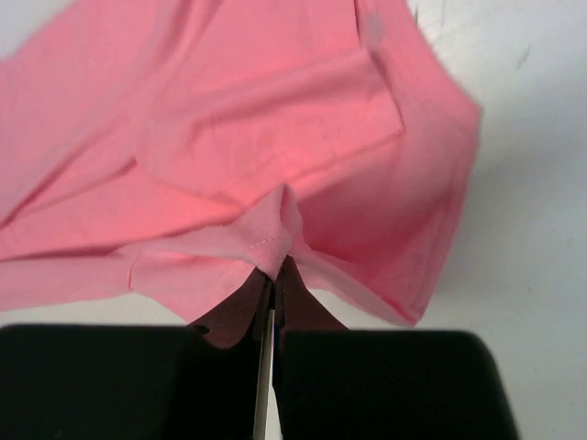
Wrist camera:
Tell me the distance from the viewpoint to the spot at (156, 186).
Roughly 11.1 in.

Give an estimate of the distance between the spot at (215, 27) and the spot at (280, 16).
Roughly 1.8 in.

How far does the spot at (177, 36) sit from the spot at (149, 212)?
Roughly 5.2 in.

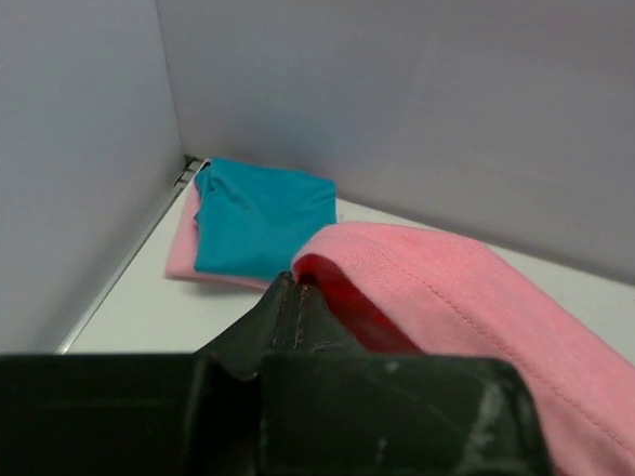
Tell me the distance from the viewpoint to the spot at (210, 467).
Roughly 1.8 in.

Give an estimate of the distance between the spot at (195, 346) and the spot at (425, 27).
Roughly 19.6 in.

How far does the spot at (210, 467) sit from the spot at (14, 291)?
Roughly 21.5 in.

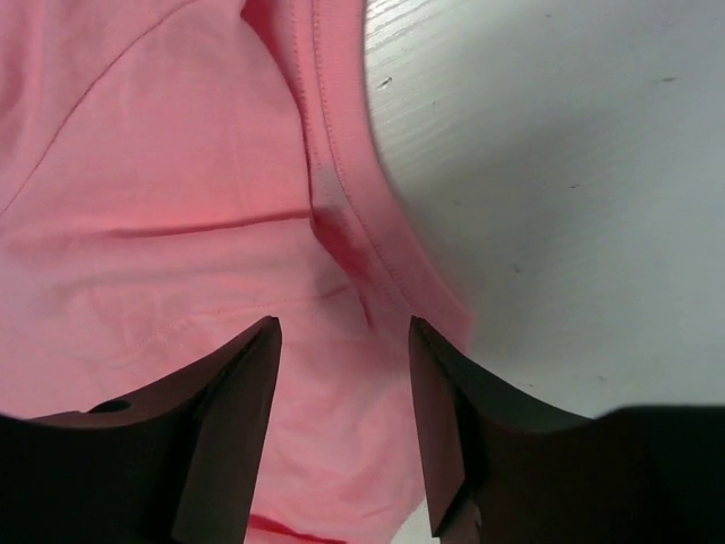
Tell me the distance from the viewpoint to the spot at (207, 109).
Roughly 6.3 in.

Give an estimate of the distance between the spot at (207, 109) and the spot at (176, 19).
Roughly 1.1 in.

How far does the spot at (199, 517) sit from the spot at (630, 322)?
Roughly 6.5 in.

